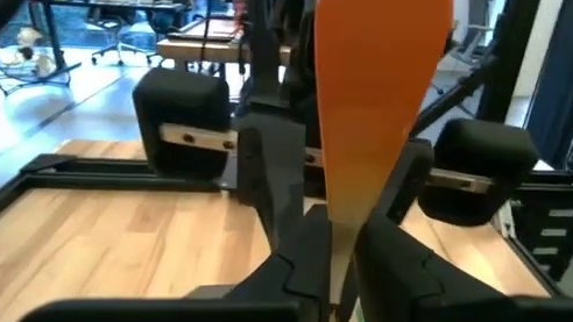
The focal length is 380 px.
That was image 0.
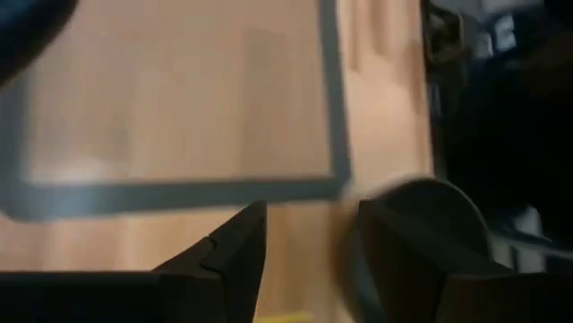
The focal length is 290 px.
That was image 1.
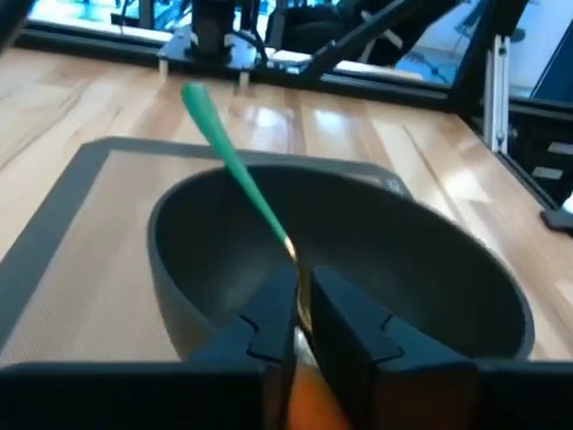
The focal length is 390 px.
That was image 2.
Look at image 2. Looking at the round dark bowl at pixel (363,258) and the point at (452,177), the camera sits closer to the round dark bowl at pixel (363,258).
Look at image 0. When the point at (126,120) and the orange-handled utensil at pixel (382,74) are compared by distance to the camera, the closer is the orange-handled utensil at pixel (382,74).
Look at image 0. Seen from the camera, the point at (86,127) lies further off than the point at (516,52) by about 9 feet.
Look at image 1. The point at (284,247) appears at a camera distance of 1 foot.
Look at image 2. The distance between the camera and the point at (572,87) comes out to 8 feet.
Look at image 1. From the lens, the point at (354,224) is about 1 foot away.
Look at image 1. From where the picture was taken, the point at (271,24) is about 1 foot away.
